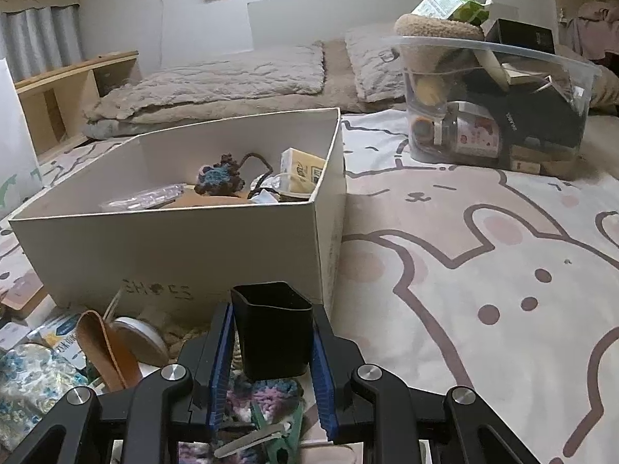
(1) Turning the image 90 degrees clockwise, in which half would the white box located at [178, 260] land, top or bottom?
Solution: top
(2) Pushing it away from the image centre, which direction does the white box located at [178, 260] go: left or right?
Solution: left
